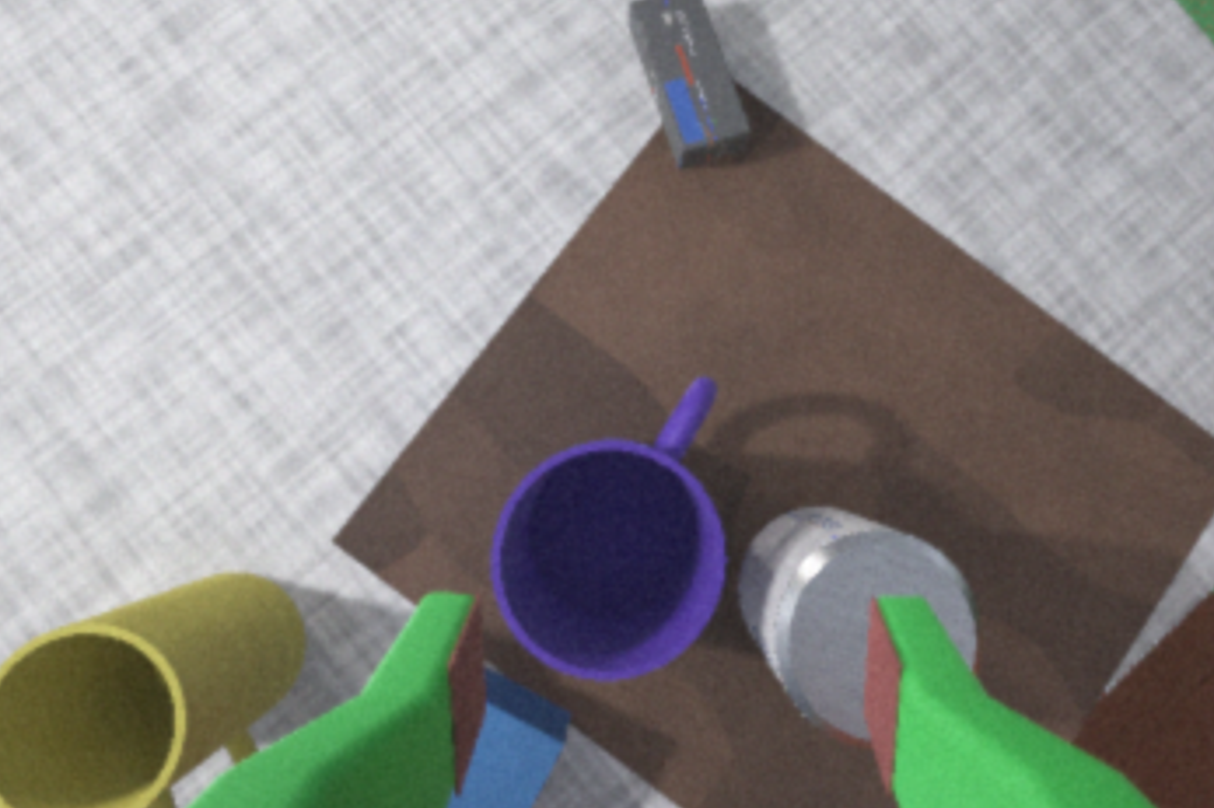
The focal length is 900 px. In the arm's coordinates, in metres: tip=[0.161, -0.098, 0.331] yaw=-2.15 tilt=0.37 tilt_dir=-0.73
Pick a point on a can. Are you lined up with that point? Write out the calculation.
Can: pixel (834, 606)
Spot straight below the gripper: (643, 508)
Gap right in the image ≈ 0.064 m
Gap up in the image ≈ -0.025 m
Image right, in the arm's axes = (cos(yaw), sin(yaw)) = (cos(-2.15), sin(-2.15)) = (-0.547, -0.837)
Image up, in the arm's axes = (-sin(yaw), cos(yaw)) = (0.837, -0.547)
Move = gap right × image right + gap up × image up = 0.064 × (-0.547, -0.837) + (-0.025) × (0.837, -0.547) = (-0.056, -0.040) m
New position = tip + move = (0.161, -0.098) + (-0.056, -0.040) = (0.105, -0.138) m
Length of the move = √((-0.056)² + (-0.040)²) = 0.069 m
Lined up (within 0.02 m)? 0.069 ≥ 0.02, so no
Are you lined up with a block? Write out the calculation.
Block: pixel (488, 799)
Spot straight below the gripper: (643, 508)
Gap right in the image ≈ -0.062 m
Gap up in the image ≈ -0.110 m
Image right, in the arm's axes = (cos(yaw), sin(yaw)) = (cos(-2.15), sin(-2.15)) = (-0.547, -0.837)
Image up, in the arm's axes = (-sin(yaw), cos(yaw)) = (0.837, -0.547)
Move = gap right × image right + gap up × image up = -0.062 × (-0.547, -0.837) + (-0.110) × (0.837, -0.547) = (-0.058, 0.112) m
New position = tip + move = (0.161, -0.098) + (-0.058, 0.112) = (0.103, 0.014) m
Length of the move = √((-0.058)² + 0.112²) = 0.126 m
Lined up (within 0.02 m)? 0.126 ≥ 0.02, so no
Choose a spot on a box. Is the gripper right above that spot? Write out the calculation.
Box: pixel (687, 75)
Spot straight below the gripper: (643, 508)
Gap right in the image ≈ 0.019 m
Gap up in the image ≈ 0.200 m
Image right, in the arm's axes = (cos(yaw), sin(yaw)) = (cos(-2.15), sin(-2.15)) = (-0.547, -0.837)
Image up, in the arm's axes = (-sin(yaw), cos(yaw)) = (0.837, -0.547)
Move = gap right × image right + gap up × image up = 0.019 × (-0.547, -0.837) + 0.200 × (0.837, -0.547) = (0.157, -0.125) m
New position = tip + move = (0.161, -0.098) + (0.157, -0.125) = (0.318, -0.223) m
Length of the move = √(0.157² + (-0.125)²) = 0.201 m
Lined up (within 0.02 m)? 0.201 ≥ 0.02, so no
